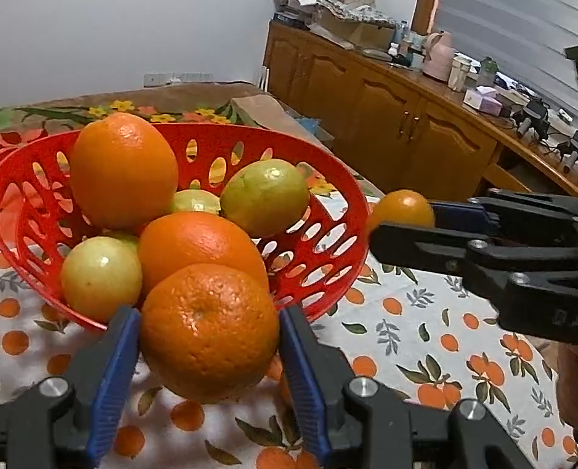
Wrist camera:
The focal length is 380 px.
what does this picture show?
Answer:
A wrist-camera view of a gripper at an orange fruit beside a red basket of fruit on a patterned tablecloth.
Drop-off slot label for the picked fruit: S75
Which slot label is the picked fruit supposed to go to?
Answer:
It should go to slot S75.
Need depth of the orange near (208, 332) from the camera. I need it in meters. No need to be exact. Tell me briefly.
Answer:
The camera is 0.1 m from the orange near (208, 332).
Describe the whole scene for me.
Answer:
A gripper with dark fingers is around an orange fruit in front of a red perforated basket holding more orange and yellow-green fruit. The basket sits on a table covered with a light cloth printed with orange fruit and leaves. Behind it are wooden cabinets with assorted items on top, and another black mechanical arm or gripper reaches in from the right.
